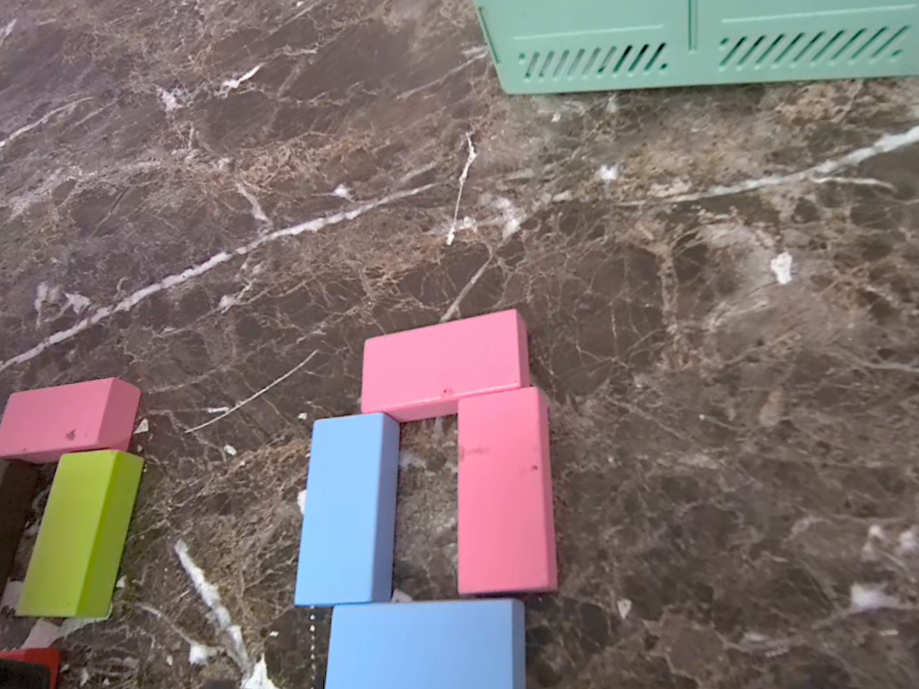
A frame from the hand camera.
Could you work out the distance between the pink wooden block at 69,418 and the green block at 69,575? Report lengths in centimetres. 6.5
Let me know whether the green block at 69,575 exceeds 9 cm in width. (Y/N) N
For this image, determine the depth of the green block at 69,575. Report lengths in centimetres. 22.1
